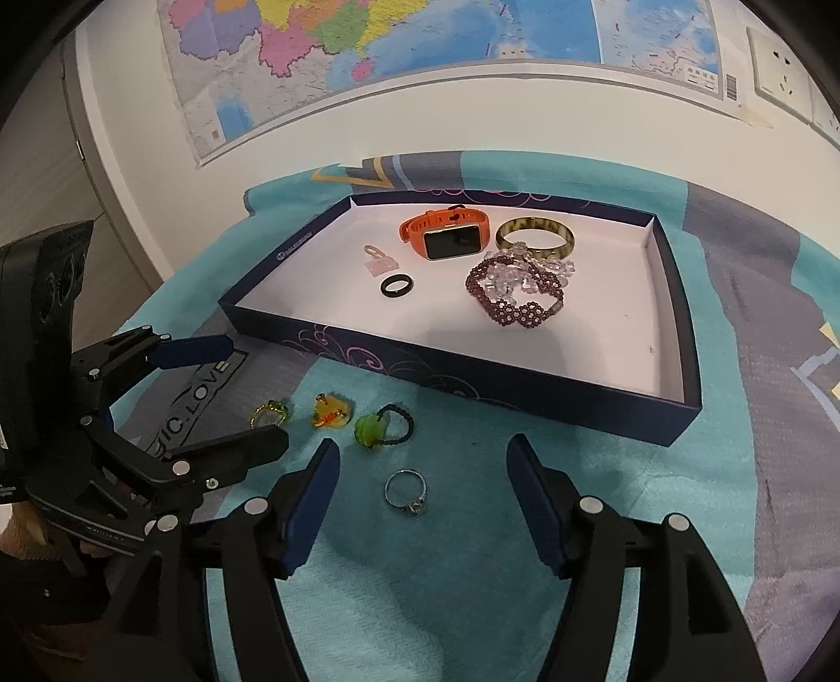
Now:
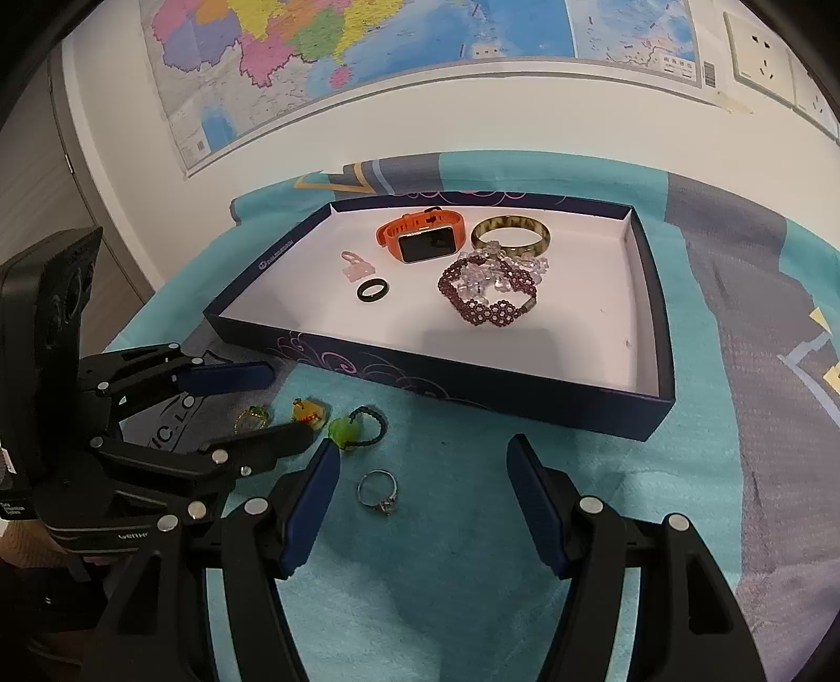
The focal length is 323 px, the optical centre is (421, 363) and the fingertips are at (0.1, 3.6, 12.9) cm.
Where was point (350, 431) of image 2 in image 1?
[377, 429]
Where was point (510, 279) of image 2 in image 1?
[537, 281]
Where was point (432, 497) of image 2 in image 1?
[462, 498]
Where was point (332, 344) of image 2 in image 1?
[358, 338]
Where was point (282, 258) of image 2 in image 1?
[301, 249]
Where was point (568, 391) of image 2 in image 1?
[597, 394]
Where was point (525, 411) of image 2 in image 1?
[556, 413]
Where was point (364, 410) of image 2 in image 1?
[391, 408]
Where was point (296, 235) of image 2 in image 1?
[315, 227]
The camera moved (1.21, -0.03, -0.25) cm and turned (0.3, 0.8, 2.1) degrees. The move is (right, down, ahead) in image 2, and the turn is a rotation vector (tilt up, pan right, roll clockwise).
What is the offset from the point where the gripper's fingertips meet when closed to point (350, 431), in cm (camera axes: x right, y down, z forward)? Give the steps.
Same point in image 1: (377, 429)
Lens distortion: small
Corrected for the turn = (377, 429) rotated by (-0.3, -0.8, -2.1) degrees = (375, 433)
Disparity in x = 375 - 350 = 25 px
Pixels from centre = 375 - 421 = -46 px
Depth = (focal length * move right - pixels from centre * move ahead) / disparity = (323 * 1.21 - (-46) * (-0.25)) / 25 = (390.83 - 11.5) / 25 = 379.33 / 25 = 15.2 cm
Right of the camera: about -3.5 cm
Down from the camera: about 3.3 cm
Offset = (right, down, depth) - fingertips = (-3.5, 3.3, 15.2) - (0.1, 3.6, 12.9) = (-3.6, -0.3, 2.3) cm
Would the fingertips close on that exact spot? no
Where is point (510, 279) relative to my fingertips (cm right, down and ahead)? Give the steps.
Same point in image 1: (537, 281)
Lens distortion: too large to triangulate
Estimated depth: about 18.7 cm
Right of the camera: about 5.4 cm
Down from the camera: about -5.1 cm
Offset = (right, down, depth) - fingertips = (5.4, -5.1, 18.7) - (0.1, 3.6, 12.9) = (5.3, -8.7, 5.8) cm
Would the fingertips close on that exact spot? no
